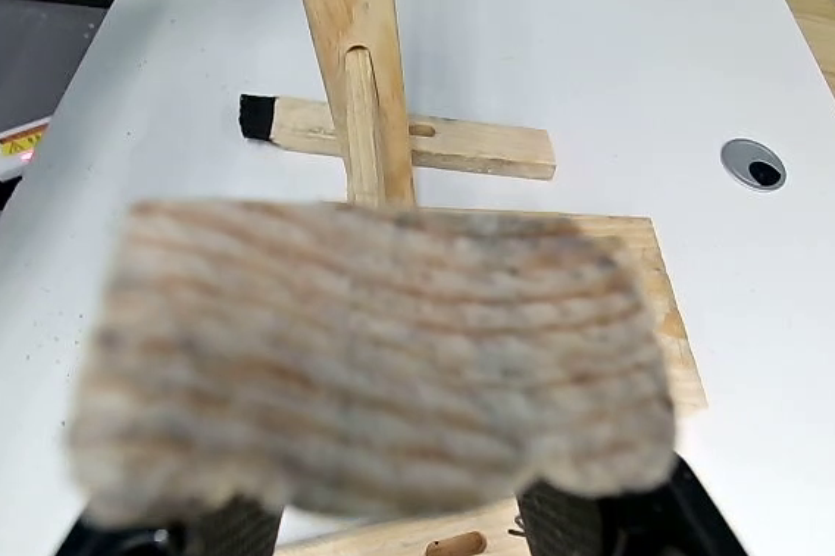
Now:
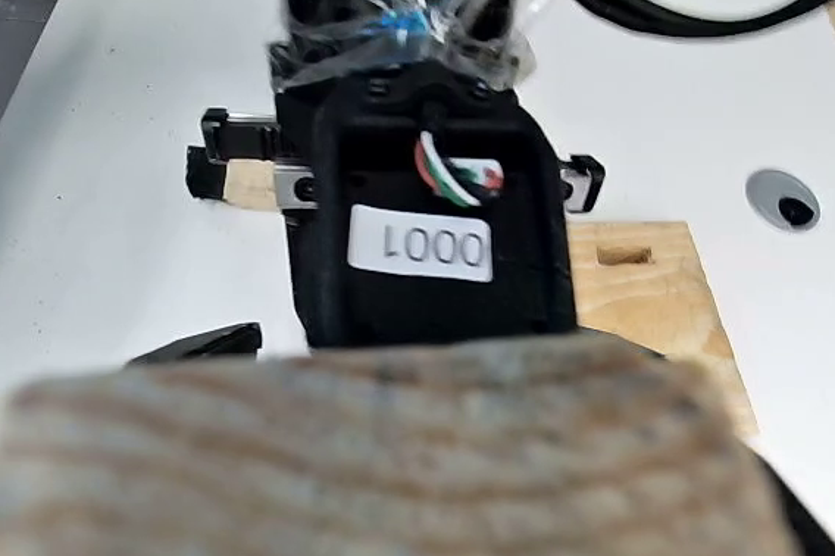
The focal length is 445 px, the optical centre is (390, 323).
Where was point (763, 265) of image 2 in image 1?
[735, 214]
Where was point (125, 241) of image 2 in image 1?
[185, 171]
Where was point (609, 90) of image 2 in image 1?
[602, 71]
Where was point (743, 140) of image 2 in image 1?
[718, 116]
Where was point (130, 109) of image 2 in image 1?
[188, 68]
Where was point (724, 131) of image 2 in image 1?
[701, 108]
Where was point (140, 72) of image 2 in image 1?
[197, 40]
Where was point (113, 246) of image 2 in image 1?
[175, 174]
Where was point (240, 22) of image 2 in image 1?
[283, 4]
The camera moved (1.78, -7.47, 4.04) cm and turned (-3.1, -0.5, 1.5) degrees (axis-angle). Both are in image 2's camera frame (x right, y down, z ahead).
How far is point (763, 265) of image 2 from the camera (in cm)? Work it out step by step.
Match in image 1: (735, 214)
Lens distortion: small
Without the rotation = (735, 214) rotated by (3.1, 0.5, -1.5) degrees = (743, 178)
Shift in y = 178 - 265 = -87 px
Pixels from centre = 178 - 323 = -145 px
Depth = (focal length × move down - pixels from centre × move ahead) / shift = (445 × (-7.47) - (-145) × 4.04) / (-87) = (-3324.15 - (-585.8)) / (-87) = -2738.35 / (-87) = 31.5 cm
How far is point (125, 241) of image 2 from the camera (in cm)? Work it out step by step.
Match in image 1: (185, 171)
Lens distortion: small
Without the rotation = (185, 171) rotated by (3.1, 0.5, -1.5) degrees = (181, 150)
Shift in y = 150 - 241 = -91 px
Pixels from centre = 150 - 323 = -173 px
Depth = (focal length × move down - pixels from centre × move ahead) / shift = (445 × (-7.47) - (-173) × 4.04) / (-91) = (-3324.15 - (-698.92)) / (-91) = -2625.23 / (-91) = 28.8 cm
